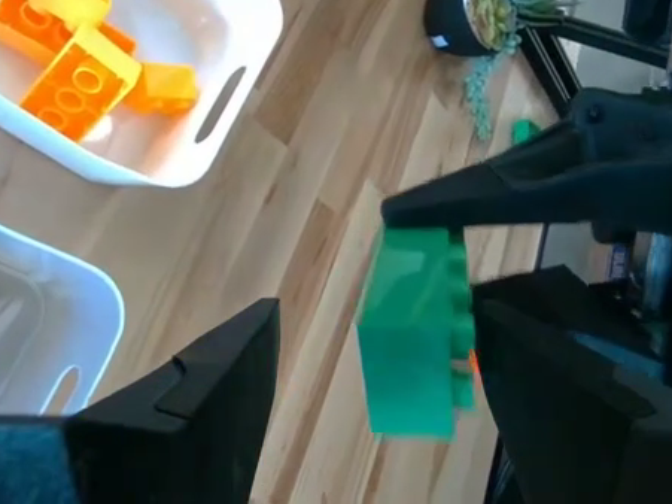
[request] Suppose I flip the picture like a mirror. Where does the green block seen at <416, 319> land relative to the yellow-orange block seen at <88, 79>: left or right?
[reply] Left
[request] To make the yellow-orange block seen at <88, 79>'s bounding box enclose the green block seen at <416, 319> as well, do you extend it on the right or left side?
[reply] Right
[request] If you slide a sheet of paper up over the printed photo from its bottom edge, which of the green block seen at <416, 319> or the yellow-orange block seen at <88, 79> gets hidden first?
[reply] The green block
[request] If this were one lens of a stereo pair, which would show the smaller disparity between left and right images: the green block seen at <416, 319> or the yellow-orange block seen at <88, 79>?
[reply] The yellow-orange block
